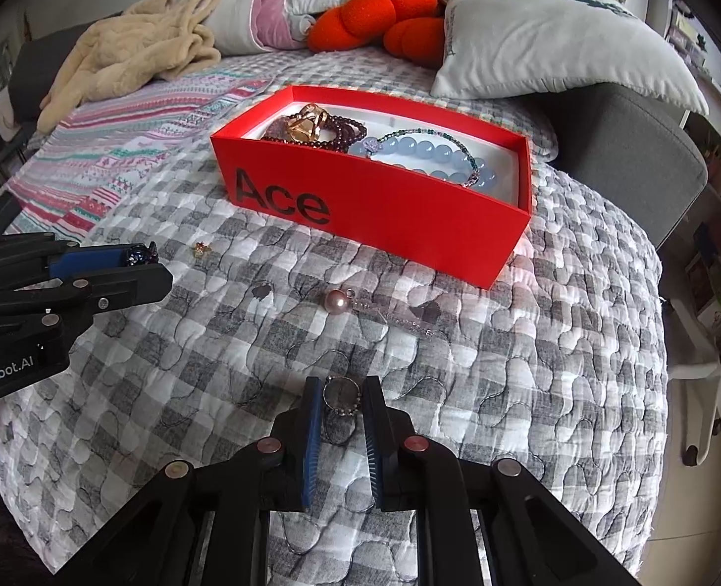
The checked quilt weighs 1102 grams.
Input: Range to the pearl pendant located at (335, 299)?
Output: 0.145 metres.
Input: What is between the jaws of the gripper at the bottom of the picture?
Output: A small, thin ring-shaped piece of jewelry is between the jaws.
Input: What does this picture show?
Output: Black robot grippers reach over a grey and white checked quilt with small pieces of jewelry on it, in front of a red container holding bracelets.
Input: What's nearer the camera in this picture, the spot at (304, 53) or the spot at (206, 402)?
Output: The spot at (206, 402).
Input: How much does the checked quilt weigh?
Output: 1102 grams
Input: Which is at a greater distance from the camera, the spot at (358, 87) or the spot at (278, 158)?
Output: The spot at (358, 87).
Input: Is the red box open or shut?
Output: It is open.
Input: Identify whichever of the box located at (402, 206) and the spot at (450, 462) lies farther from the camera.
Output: The box located at (402, 206).
